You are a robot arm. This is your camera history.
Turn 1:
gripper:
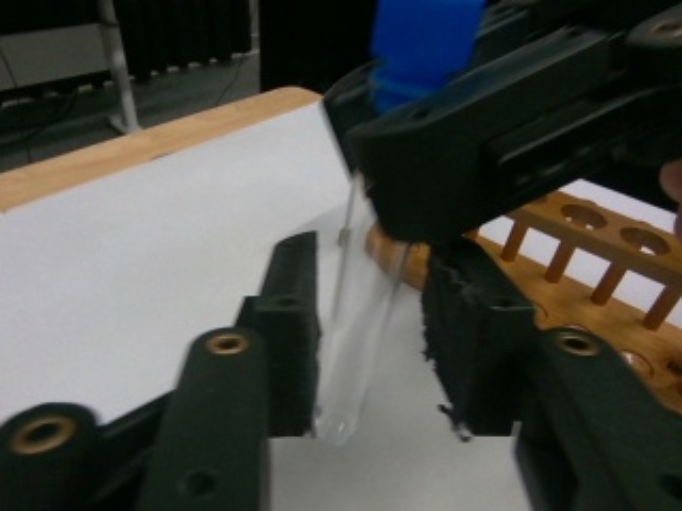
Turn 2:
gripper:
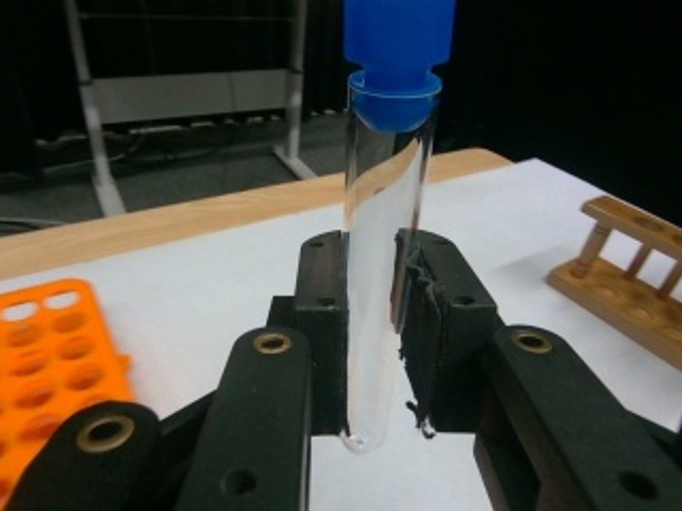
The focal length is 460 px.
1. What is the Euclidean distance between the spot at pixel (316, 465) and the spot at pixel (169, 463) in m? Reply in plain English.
Somewhere around 0.217m.
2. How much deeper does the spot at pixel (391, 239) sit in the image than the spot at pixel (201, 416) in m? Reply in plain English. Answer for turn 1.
Close to 0.030m.
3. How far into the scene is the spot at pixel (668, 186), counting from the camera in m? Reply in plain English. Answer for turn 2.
Its depth is about 0.964m.
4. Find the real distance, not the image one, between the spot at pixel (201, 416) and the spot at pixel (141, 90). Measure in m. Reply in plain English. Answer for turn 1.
Around 2.290m.
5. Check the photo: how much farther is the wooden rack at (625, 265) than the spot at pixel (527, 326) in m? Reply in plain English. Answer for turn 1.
Estimated 0.145m.
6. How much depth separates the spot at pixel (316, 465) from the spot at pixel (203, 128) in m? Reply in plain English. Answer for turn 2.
The gap is 1.930m.
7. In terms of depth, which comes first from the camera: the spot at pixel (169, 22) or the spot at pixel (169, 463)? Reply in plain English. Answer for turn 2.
That would be the spot at pixel (169, 463).
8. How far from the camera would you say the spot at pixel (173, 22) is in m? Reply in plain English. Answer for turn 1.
Roughly 2.097m from the viewpoint.
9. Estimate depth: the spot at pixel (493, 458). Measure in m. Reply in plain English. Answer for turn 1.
The depth is 0.223m.
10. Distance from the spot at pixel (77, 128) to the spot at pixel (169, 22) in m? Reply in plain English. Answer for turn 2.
They're about 0.595m apart.
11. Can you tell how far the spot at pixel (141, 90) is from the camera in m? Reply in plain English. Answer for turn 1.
That's 2.032m.
